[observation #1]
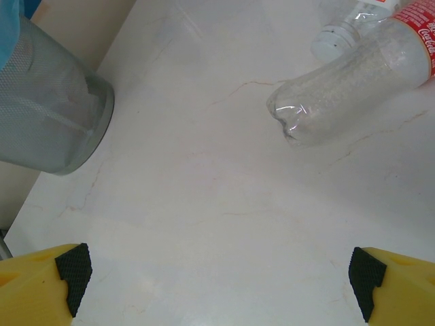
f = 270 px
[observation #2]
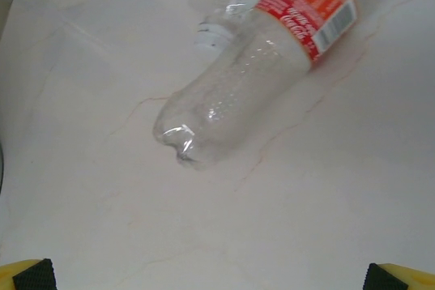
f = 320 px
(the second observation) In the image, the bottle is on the right.
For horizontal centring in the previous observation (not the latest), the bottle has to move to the left.
